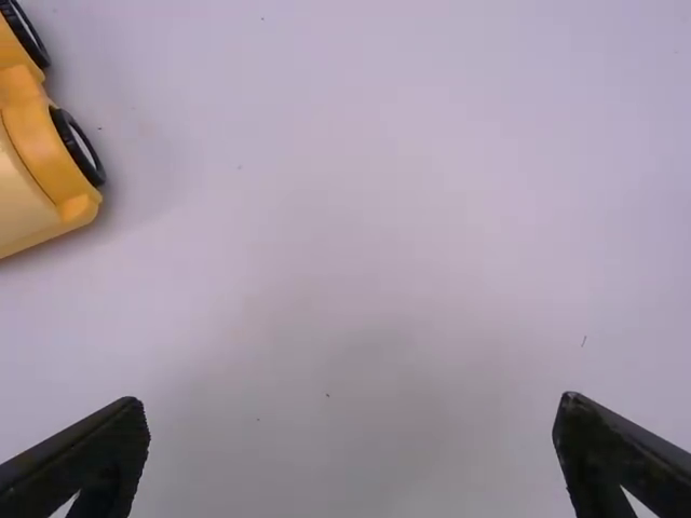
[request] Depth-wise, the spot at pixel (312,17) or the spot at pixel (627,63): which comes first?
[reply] spot at pixel (312,17)
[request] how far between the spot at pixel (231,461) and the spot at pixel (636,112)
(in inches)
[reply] 9.5
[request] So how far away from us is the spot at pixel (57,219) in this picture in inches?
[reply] 5.2
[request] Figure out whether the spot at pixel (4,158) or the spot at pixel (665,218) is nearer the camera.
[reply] spot at pixel (4,158)
